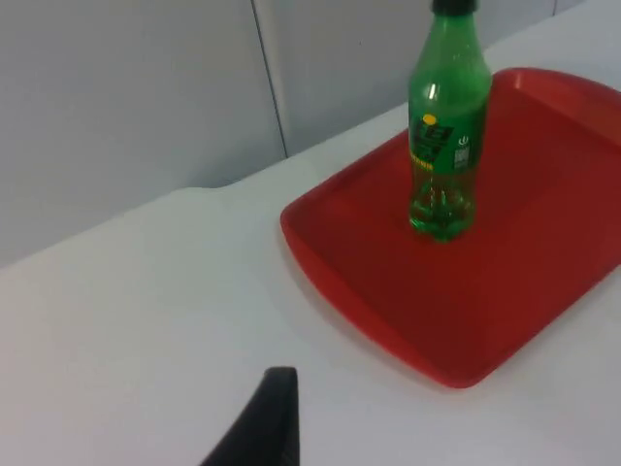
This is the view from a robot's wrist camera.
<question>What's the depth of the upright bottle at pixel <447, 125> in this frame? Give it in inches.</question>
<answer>17.9</answer>
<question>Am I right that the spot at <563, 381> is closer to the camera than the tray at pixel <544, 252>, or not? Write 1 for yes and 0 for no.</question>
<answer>1</answer>
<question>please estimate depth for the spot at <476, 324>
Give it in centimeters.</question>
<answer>50.7</answer>
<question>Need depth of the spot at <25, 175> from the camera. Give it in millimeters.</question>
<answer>563</answer>
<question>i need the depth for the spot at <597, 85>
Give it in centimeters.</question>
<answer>64.2</answer>
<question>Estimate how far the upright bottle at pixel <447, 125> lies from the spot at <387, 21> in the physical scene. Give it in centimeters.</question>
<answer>25.7</answer>
